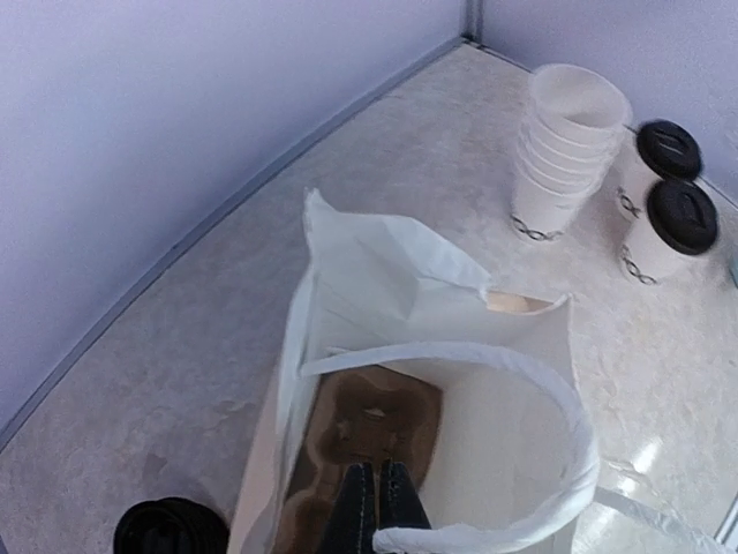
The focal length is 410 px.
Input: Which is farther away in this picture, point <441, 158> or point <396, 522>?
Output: point <441, 158>
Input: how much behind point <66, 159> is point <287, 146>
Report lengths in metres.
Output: 0.240
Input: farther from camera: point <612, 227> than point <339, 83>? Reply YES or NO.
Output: NO
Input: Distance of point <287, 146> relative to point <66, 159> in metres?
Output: 0.316
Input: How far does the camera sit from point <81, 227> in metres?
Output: 0.389
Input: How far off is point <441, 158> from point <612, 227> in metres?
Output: 0.239
